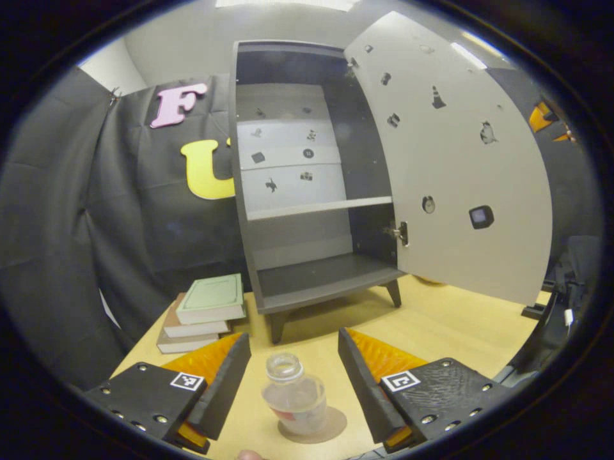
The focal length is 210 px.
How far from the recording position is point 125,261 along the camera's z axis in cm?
60.0

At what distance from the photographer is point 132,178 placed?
621 mm

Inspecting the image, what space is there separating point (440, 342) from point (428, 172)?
42.6 cm

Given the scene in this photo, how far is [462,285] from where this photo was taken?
304mm

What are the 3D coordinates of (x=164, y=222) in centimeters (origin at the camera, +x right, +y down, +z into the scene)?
(-57.7, -3.6, 68.5)

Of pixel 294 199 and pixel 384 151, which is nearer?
pixel 384 151

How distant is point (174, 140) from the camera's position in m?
0.706

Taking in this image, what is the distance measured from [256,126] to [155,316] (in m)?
1.005

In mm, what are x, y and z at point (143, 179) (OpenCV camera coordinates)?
(-701, -255, 647)

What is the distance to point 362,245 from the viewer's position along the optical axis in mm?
681

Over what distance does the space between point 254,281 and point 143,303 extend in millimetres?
702

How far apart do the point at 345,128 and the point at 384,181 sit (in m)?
0.296

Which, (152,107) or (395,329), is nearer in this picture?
(395,329)

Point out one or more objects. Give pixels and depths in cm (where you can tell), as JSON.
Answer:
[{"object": "wooden table", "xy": [449, 326], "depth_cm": 36.4}, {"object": "cabinet door", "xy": [455, 172], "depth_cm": 29.4}, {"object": "bottle", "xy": [294, 395]}, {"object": "round coaster", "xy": [329, 427]}]

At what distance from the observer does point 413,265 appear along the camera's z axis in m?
0.445

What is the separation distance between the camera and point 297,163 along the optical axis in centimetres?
69.3

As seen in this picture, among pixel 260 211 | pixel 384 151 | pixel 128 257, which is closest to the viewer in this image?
pixel 260 211

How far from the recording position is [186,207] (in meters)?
0.724
